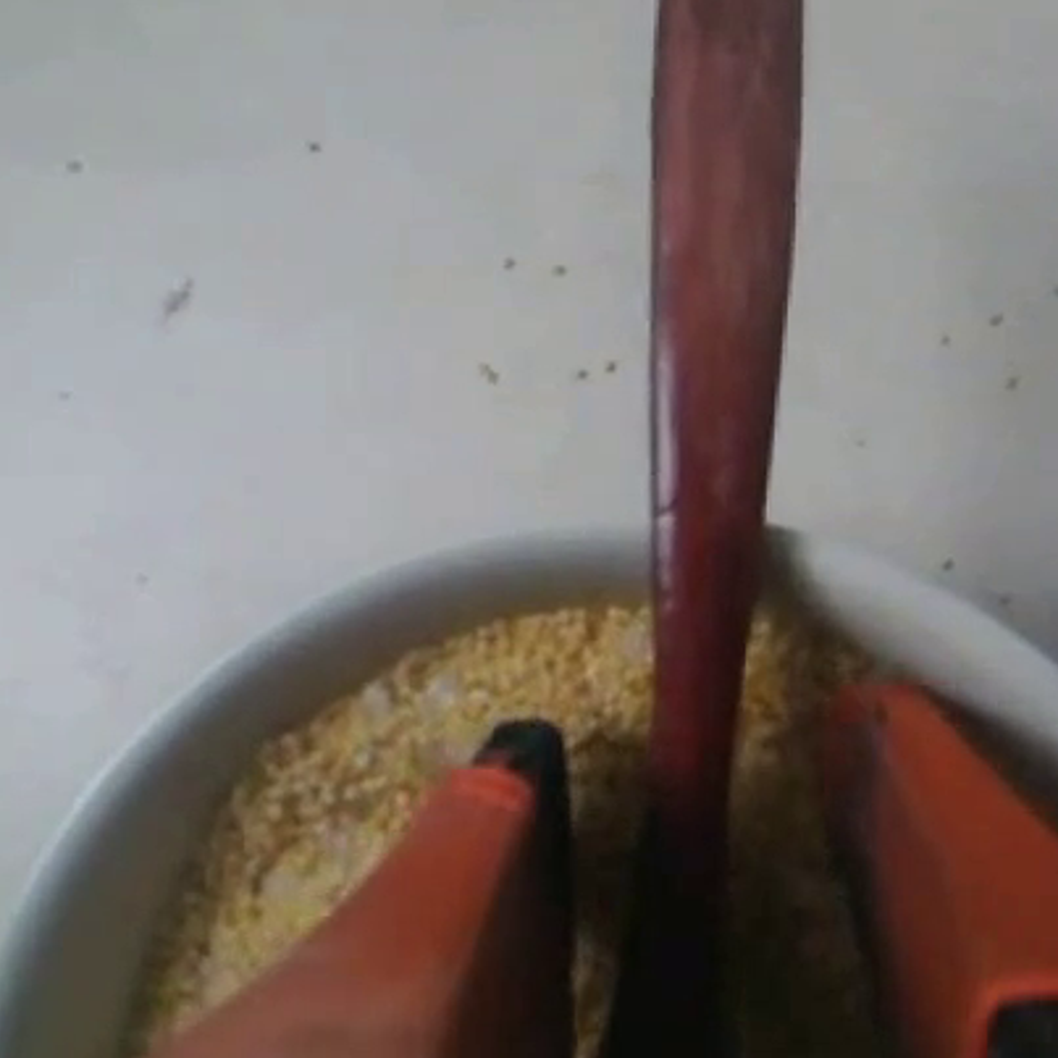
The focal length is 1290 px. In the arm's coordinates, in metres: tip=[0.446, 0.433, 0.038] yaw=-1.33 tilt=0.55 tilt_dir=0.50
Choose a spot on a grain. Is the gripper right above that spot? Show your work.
Grain: pixel (339, 783)
Where the gripper would land: (717, 824)
Gap right in the picture ≈ -0.039 m
Gap up in the picture ≈ 0.002 m
Picture right, in the arm's axes = (cos(yaw), sin(yaw)) = (cos(-1.33), sin(-1.33)) = (0.238, -0.971)
Picture up, in the arm's axes = (-sin(yaw), cos(yaw)) = (0.971, 0.238)
Move = gap right * picture right + gap up * picture up = -0.039 * (0.238, -0.971) + 0.002 * (0.971, 0.238) = (-0.007, 0.038) m
New position = tip + move = (0.446, 0.433) + (-0.007, 0.038) = (0.439, 0.471) m
Length of the move = sqrt((-0.007)^2 + 0.038^2) = 0.039 m
Lined up (within 0.02 m)? 0.039 >= 0.02, so no
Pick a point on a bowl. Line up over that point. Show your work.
Bowl: pixel (208, 704)
Where the gripper would land: (717, 824)
Gap right in the picture ≈ -0.050 m
Gap up in the picture ≈ 0.010 m
Picture right, in the arm's axes = (cos(yaw), sin(yaw)) = (cos(-1.33), sin(-1.33)) = (0.238, -0.971)
Picture up, in the arm's axes = (-sin(yaw), cos(yaw)) = (0.971, 0.238)
Move = gap right * picture right + gap up * picture up = -0.050 * (0.238, -0.971) + 0.010 * (0.971, 0.238) = (-0.002, 0.051) m
New position = tip + move = (0.446, 0.433) + (-0.002, 0.051) = (0.444, 0.484) m
Length of the move = sqrt((-0.002)^2 + 0.051^2) = 0.051 m
Lined up already (within 0.02 m)? 0.051 >= 0.02, so no
